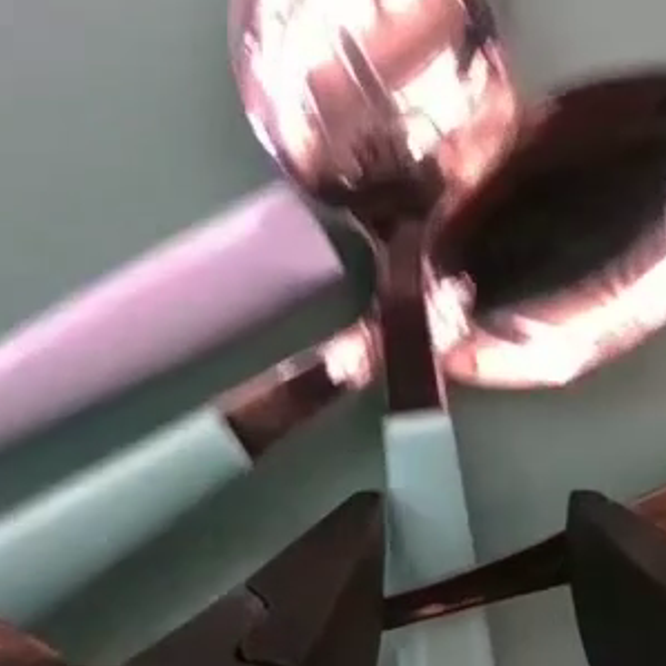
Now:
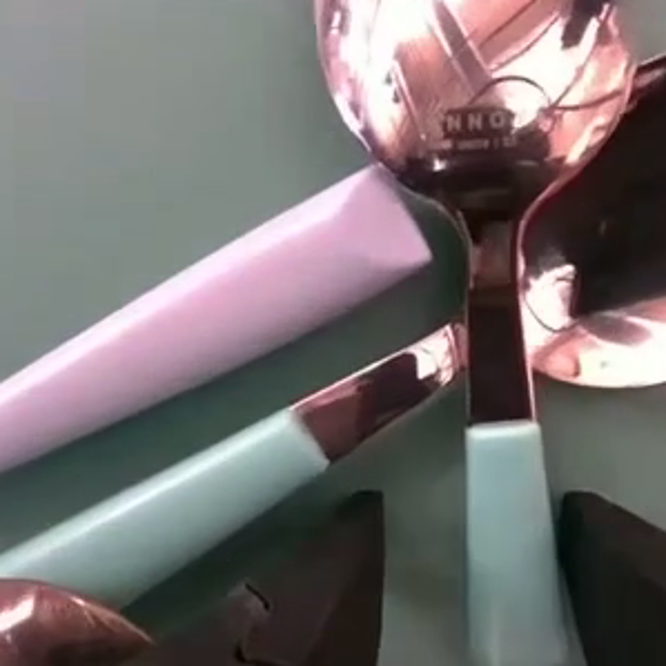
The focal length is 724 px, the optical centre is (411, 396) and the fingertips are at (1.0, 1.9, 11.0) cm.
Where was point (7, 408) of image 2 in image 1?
out of view
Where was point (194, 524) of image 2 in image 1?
[117, 528]
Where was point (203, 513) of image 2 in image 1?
[126, 517]
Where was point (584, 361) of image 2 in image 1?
[482, 360]
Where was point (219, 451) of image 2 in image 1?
[144, 447]
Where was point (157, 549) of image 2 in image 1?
[77, 553]
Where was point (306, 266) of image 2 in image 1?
[227, 272]
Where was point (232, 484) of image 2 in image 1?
[157, 486]
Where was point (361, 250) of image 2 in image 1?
[278, 259]
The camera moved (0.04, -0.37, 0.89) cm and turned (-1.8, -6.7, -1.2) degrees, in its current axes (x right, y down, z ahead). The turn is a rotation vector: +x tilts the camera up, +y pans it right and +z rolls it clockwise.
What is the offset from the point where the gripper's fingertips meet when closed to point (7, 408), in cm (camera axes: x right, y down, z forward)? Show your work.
In image 1: out of view, so can't triangulate
Depth: about 9.6 cm
Right of the camera = (x - centre x) * depth / focal length = (7 - 411) * 9.6 / 724 = -5.4 cm
Down from the camera = (y - centre y) * depth / focal length = (408 - 396) * 9.6 / 724 = 0.2 cm
Offset = (right, down, depth) - fingertips = (-5.4, 0.2, 9.6) - (1.0, 1.9, 11.0) = (-6.4, -1.7, -1.4) cm
Would closing now pinch that exact spot? no
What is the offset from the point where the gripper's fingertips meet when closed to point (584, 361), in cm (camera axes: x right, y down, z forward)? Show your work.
In image 1: (482, 360)
Lens distortion: small
Without the rotation = (482, 360) rotated by (1.8, 6.7, 1.2) degrees = (570, 339)
Parallax in y = 339 - 361 = -22 px
Pixels from centre = 339 - 396 = -57 px
Depth = (focal length * move down - pixels from centre * move ahead) / parallax = (724 * (-0.37) - (-57) * 0.89) / (-22) = (-267.88 - (-50.73)) / (-22) = -217.15 / (-22) = 9.9 cm
Right of the camera = (x - centre x) * depth / focal length = (584 - 411) * 9.9 / 724 = 2.4 cm
Down from the camera = (y - centre y) * depth / focal length = (361 - 396) * 9.9 / 724 = -0.5 cm
Offset = (right, down, depth) - fingertips = (2.4, -0.5, 9.9) - (1.0, 1.9, 11.0) = (1.4, -2.4, -1.1) cm
Would closing now pinch that exact spot? no
